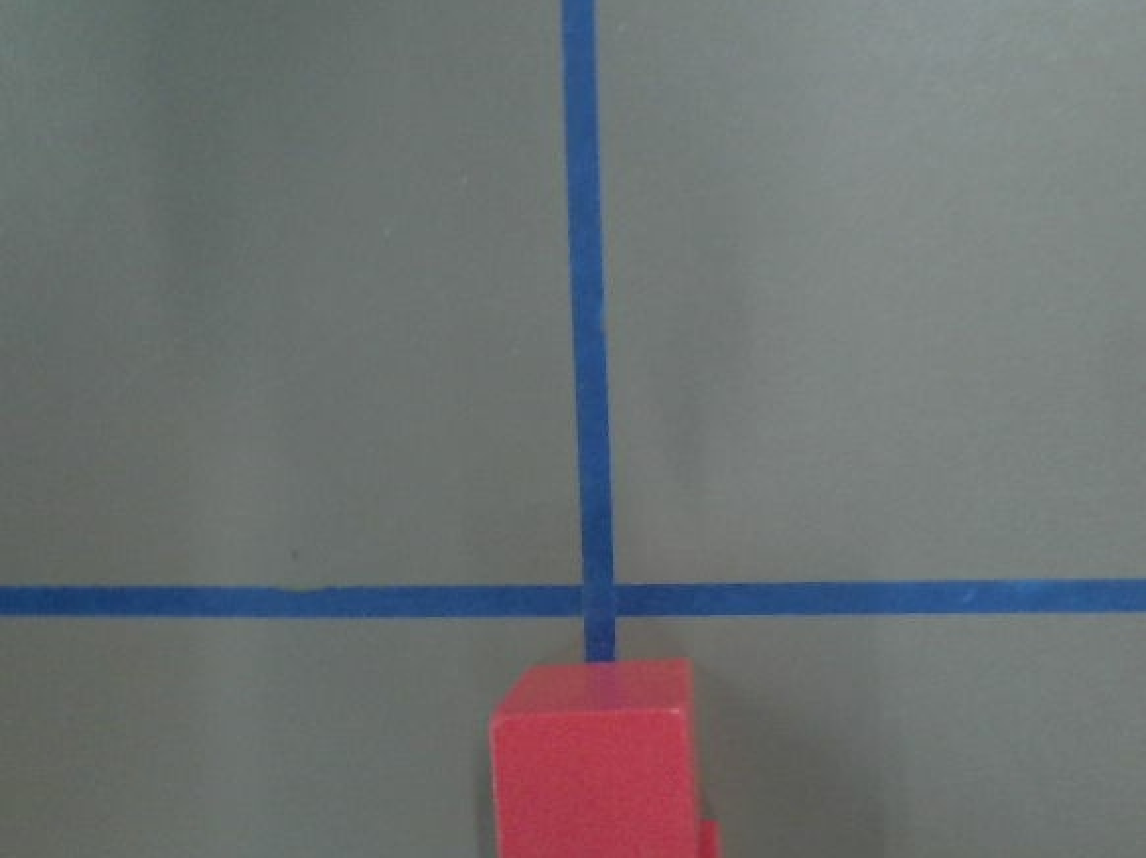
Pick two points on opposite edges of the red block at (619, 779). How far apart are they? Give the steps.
Actual span ≈ 5.2 cm
Opposite edges: (496, 786), (695, 775)
Apparent span = √((695 − 496)² + (786 − 775)²) = 199 px
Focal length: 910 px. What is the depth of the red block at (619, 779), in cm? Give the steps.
Depth = focal length × actual span / apparent span = 910 × 5.2 / 199 = 23.8 cm
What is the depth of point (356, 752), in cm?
29.3
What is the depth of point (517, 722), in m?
0.237
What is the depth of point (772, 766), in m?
0.281
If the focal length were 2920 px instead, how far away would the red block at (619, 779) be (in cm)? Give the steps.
Depth = focal length × actual span / apparent span = 2920 × 5.2 / 199 = 76.3 cm
